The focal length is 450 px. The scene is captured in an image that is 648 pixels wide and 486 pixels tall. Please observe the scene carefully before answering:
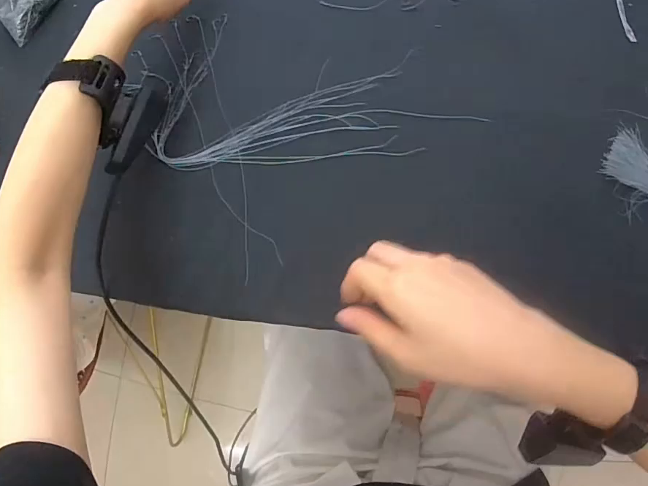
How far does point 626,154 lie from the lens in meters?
0.340

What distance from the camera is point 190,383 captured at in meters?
1.034

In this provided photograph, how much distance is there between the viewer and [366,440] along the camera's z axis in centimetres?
47.3

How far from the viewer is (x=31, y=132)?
0.773 feet

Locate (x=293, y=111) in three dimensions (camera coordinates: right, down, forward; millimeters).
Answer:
(-25, -113, 374)

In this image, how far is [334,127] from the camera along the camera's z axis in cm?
36.8

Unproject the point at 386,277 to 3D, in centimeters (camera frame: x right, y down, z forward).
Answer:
(3.5, 1.9, 24.6)

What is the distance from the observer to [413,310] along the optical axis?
0.227 m

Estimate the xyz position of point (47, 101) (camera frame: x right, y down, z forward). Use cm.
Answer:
(-17.9, -9.8, 24.4)

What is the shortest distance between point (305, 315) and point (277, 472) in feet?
0.713

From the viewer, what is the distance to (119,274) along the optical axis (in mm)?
350

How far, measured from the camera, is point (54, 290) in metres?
0.225

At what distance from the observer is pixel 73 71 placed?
10.02 inches
